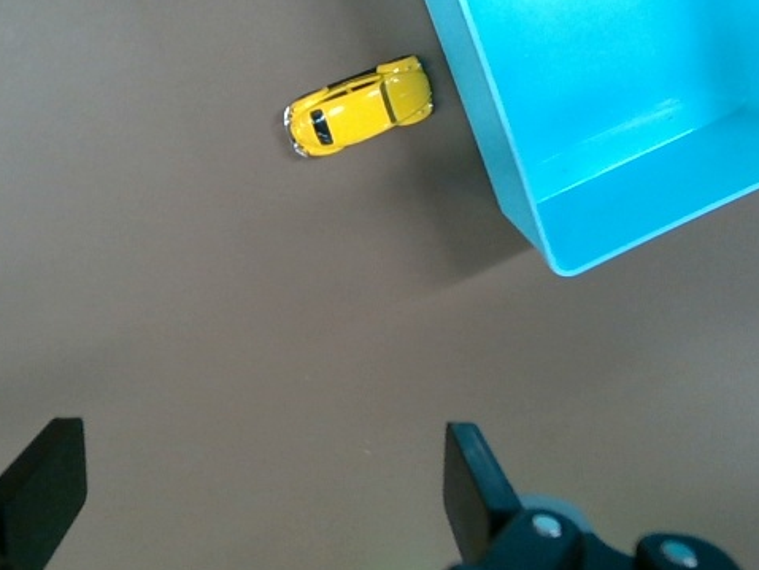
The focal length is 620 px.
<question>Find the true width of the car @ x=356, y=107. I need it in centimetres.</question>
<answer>Close to 4.5 centimetres.</answer>
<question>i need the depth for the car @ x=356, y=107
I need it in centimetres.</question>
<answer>Maybe 43.8 centimetres.</answer>
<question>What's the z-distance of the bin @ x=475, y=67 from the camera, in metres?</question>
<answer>Close to 0.384 metres.</answer>
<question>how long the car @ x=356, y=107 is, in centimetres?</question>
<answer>It measures roughly 10.8 centimetres.</answer>
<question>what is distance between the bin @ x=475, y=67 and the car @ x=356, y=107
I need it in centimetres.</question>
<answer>approx 9.0 centimetres</answer>
